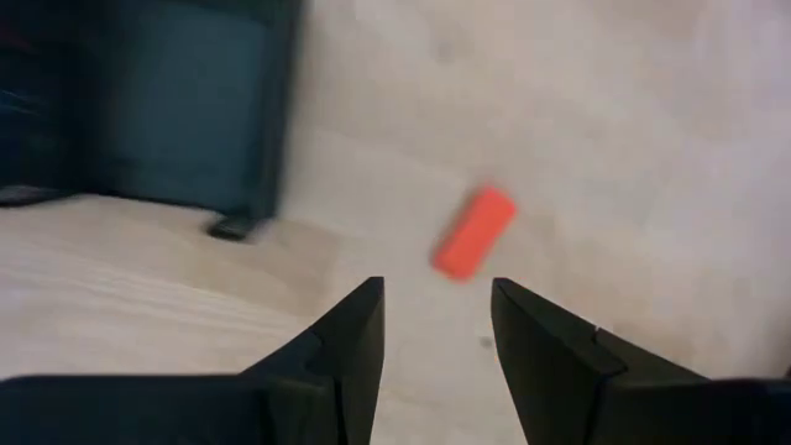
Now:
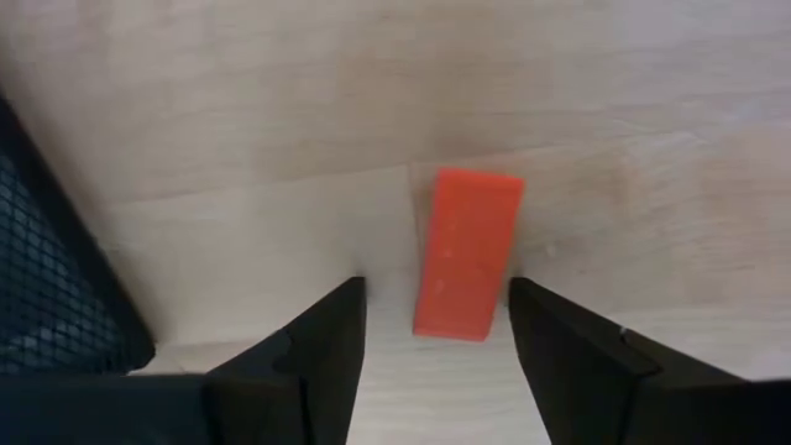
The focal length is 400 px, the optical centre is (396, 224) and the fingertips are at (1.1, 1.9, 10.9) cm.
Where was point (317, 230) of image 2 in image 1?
[404, 192]
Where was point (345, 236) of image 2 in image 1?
[415, 200]
